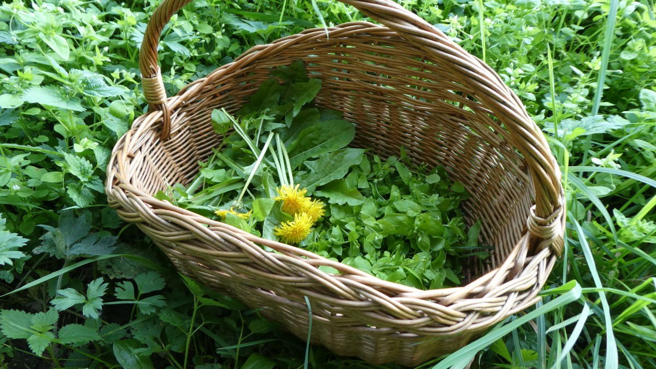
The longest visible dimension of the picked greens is 0.312 m.
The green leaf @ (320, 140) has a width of 0.034 m.
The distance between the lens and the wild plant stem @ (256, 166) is 0.594 m.
